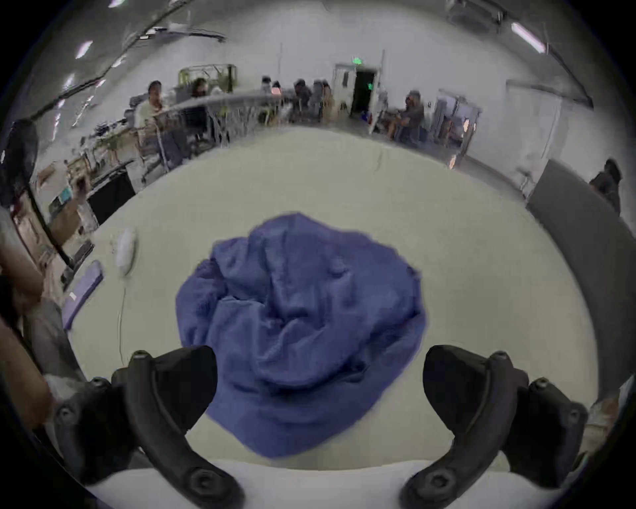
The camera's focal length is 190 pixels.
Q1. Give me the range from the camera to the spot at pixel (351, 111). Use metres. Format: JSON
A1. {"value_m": 5.12}

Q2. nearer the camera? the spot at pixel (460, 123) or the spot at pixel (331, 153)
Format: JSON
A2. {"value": "spot at pixel (331, 153)"}

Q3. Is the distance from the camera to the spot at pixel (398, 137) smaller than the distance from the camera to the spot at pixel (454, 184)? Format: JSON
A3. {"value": false}

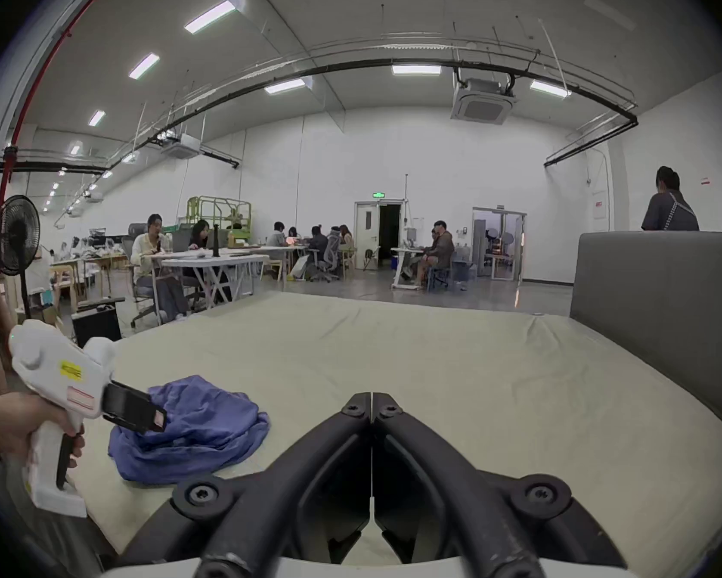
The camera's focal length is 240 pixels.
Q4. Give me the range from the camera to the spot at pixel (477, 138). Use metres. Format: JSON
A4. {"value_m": 5.87}

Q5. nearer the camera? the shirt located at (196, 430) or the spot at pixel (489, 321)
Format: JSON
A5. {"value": "shirt located at (196, 430)"}

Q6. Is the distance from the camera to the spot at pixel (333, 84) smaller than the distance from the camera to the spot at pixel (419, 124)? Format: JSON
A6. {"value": true}

